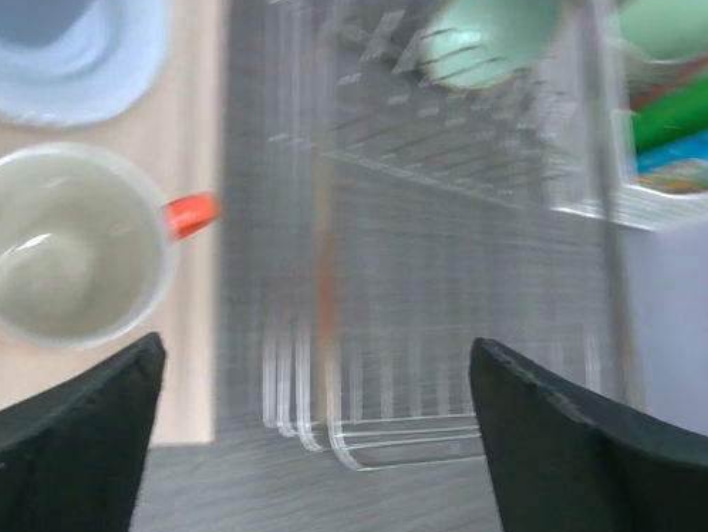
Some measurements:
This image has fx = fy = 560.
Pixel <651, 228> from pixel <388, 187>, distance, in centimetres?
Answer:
47.9 centimetres
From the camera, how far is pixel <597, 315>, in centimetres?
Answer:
65.5 centimetres
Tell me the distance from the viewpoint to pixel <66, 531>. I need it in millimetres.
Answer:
89 millimetres
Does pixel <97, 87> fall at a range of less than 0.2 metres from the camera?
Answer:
no
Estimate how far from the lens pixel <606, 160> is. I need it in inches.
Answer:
22.9 inches
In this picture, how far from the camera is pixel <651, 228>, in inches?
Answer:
30.5 inches
